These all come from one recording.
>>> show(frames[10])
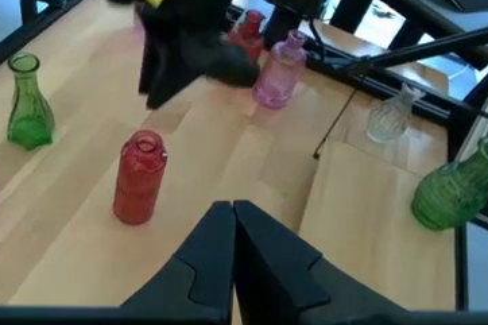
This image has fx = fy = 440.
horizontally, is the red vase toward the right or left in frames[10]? left
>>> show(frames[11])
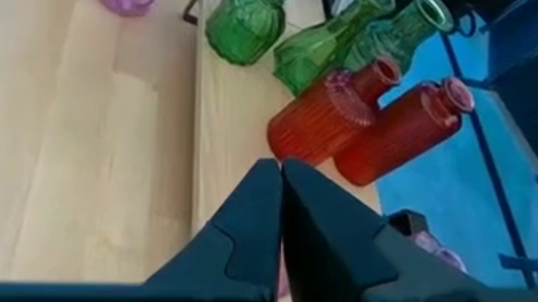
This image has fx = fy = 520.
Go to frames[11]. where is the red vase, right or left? right
